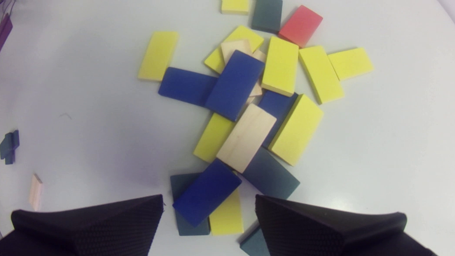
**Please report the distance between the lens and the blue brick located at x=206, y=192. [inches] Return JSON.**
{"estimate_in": 4.7}

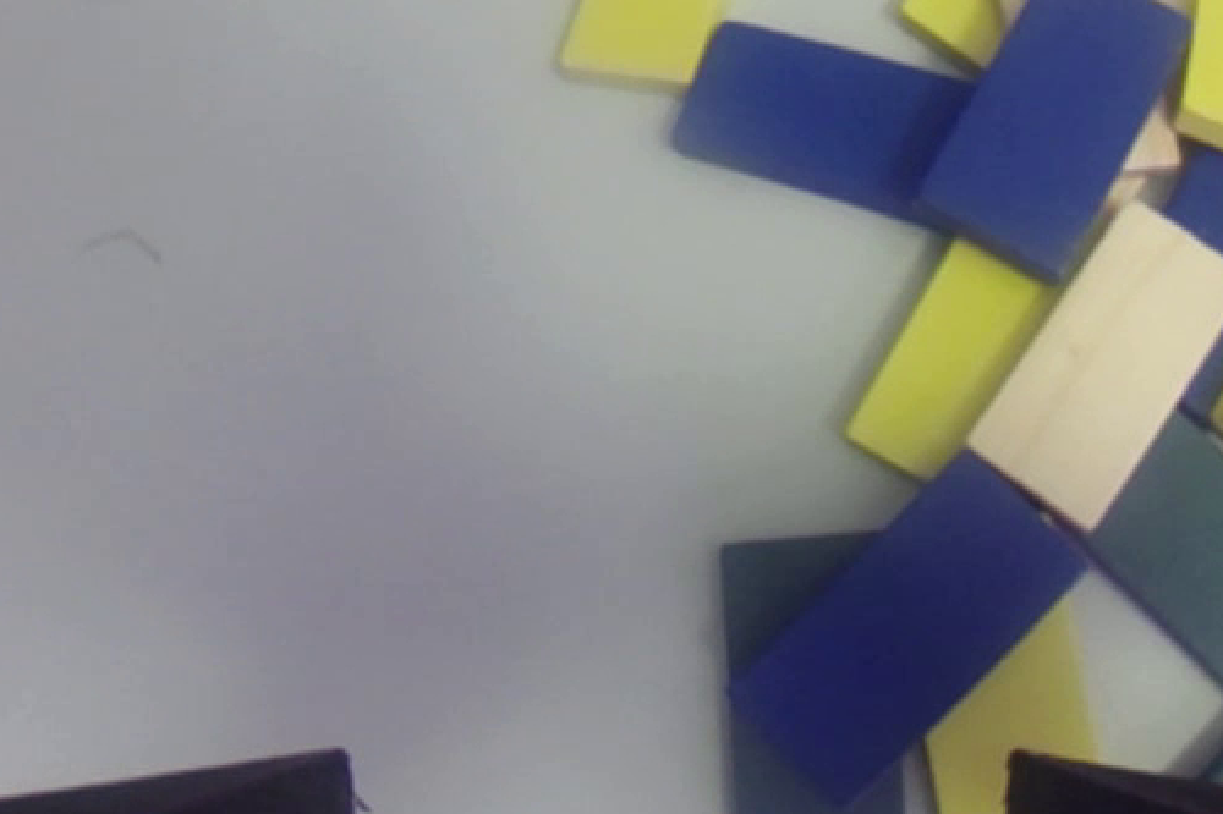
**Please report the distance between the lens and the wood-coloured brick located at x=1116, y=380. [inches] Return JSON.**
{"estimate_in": 5.1}

